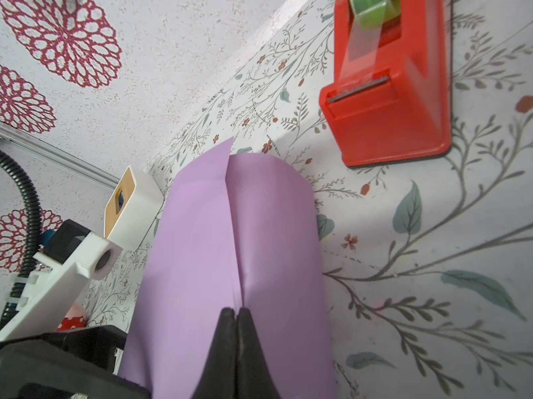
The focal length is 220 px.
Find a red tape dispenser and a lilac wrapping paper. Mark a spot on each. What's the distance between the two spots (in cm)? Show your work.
Red tape dispenser: at (383, 103), depth ≈ 11.8 cm
Lilac wrapping paper: at (235, 254), depth ≈ 11.4 cm
Offset in the image plane ≈ 10.8 cm
Depth offset = 11.8 − 11.4 = 0.4 cm
Distance = √(offset in the image plane² + depth offset²) = √(10.8² + 0.4²) = 10.8 cm
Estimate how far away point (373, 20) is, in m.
0.14
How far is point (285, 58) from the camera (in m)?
0.32
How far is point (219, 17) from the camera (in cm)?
41.5
